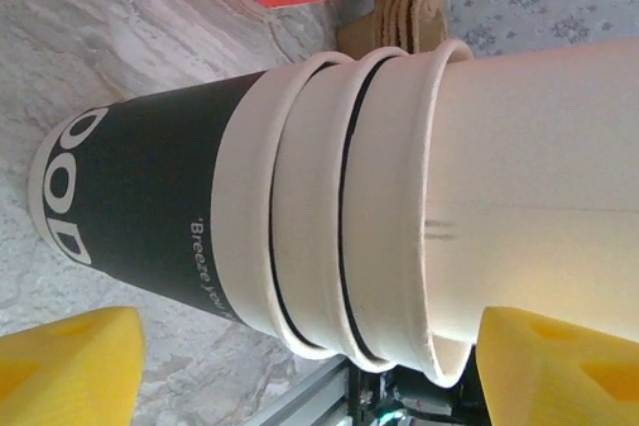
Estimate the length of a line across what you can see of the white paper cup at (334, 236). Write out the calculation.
Actual size: about 6.7 cm
Endpoints: (331, 348), (340, 65)
Apparent size = sqrt((340 - 331)^2 + (348 - 65)^2) = 283 px
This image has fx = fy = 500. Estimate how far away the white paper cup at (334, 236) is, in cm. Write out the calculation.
Depth = focal length * actual size / apparent size = 500 * 6.7 / 283 = 11.8 cm
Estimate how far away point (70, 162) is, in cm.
15.9
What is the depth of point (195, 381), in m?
0.254
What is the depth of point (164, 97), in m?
0.159
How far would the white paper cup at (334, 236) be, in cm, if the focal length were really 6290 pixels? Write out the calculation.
Depth = focal length * actual size / apparent size = 6290 * 6.7 / 283 = 148.9 cm
